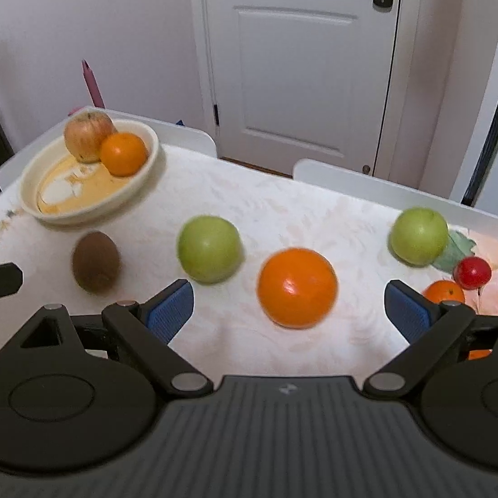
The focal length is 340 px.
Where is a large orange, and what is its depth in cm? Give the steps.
Location: (297, 287)
Endpoints: (257, 284), (338, 293)
Size in the image = sqrt((338 - 257)^2 + (293 - 284)^2) = 81 px
Physical size ≈ 6.0 cm
Distance = focal length * physical size / size in the image = 340 * 6.0 / 81 = 25.2 cm
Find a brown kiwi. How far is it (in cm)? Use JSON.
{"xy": [96, 261], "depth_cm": 25.8}
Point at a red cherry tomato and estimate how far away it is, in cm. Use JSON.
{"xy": [472, 273], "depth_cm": 26.4}
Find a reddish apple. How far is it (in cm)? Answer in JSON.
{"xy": [87, 136], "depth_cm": 36.8}
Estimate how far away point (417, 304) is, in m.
0.104
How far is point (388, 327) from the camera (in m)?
0.252
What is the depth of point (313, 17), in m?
1.052
